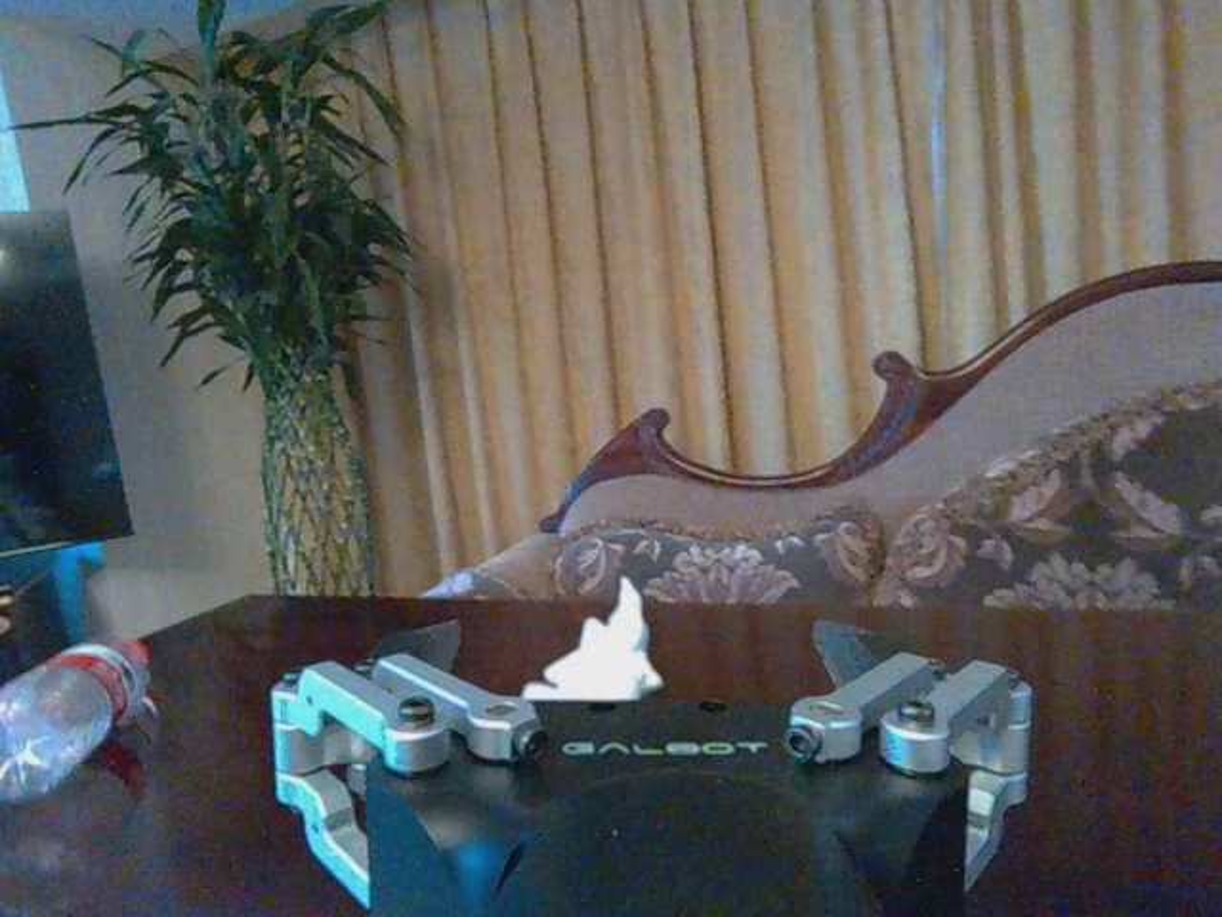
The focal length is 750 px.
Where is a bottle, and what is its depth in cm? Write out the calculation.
Location: (62, 709)
Edge pixels: (38, 665), (91, 755)
Size in pixels = sqrt((91 - 38)^2 + (755 - 665)^2) = 104 px
Physical size: about 6.4 cm
Depth = focal length * physical size / size in pixels = 750 * 6.4 / 104 = 46.2 cm
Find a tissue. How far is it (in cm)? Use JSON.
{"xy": [606, 656], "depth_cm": 46.1}
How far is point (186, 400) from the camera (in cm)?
268.5
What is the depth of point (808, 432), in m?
2.266
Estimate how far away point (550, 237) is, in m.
2.458
